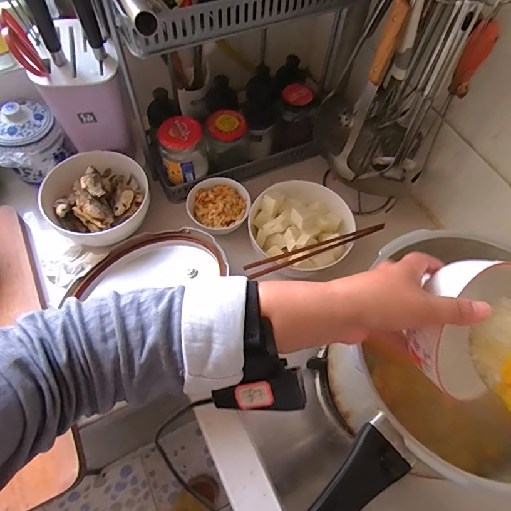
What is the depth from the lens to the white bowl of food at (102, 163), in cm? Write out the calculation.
Opposite edges: (37, 198), (149, 198)
True size across the line of sight ~ 19.1 cm
Apparent size = 149 - 37 = 112 px
Focal length ~ 380 px
Depth = focal length * true size / apparent size = 380 * 19.1 / 112 = 64.8 cm
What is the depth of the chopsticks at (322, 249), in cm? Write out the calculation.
Opposite edges: (244, 270), (384, 223)
True size across the line of sight ~ 23.4 cm
Apparent size = sqrt((384 - 244)**2 + (270 - 223)**2) = 148 px
Depth = focal length * true size / apparent size = 380 * 23.4 / 148 = 60.1 cm
